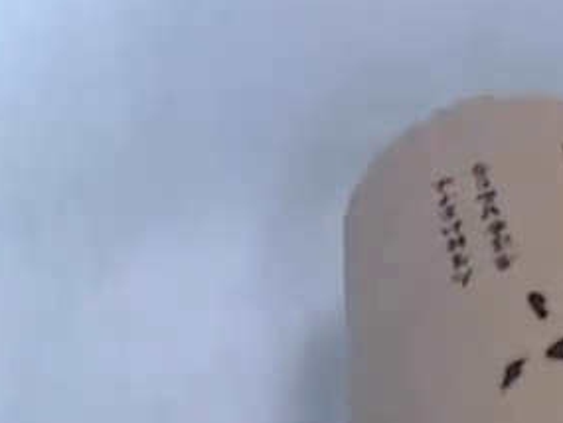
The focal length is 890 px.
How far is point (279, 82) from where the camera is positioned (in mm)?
193

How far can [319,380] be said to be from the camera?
175 millimetres

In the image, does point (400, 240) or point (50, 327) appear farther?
point (50, 327)

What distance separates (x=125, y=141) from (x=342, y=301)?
6.1 centimetres

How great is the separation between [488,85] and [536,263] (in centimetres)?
7.5

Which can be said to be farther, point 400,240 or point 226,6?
point 226,6

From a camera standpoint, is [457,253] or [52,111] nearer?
[457,253]

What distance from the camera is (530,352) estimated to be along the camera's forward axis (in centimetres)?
9.6

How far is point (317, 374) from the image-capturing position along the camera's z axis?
0.576 ft

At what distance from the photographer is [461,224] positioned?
0.402ft

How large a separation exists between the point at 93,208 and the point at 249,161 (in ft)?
0.12

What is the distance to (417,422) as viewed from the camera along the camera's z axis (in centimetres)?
10.2

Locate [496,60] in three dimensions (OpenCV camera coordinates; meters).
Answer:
(0.042, -0.030, 0.177)

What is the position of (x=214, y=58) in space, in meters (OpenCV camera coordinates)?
(-0.014, -0.032, 0.199)

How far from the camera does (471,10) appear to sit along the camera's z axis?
0.18 metres

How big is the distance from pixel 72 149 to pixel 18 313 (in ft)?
0.12

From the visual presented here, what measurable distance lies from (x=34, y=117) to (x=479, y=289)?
133 mm

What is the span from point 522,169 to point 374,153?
57mm

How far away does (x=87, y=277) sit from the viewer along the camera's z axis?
0.20m

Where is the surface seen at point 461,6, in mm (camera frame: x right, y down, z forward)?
(36, -41, 182)

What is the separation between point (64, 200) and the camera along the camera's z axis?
0.672ft
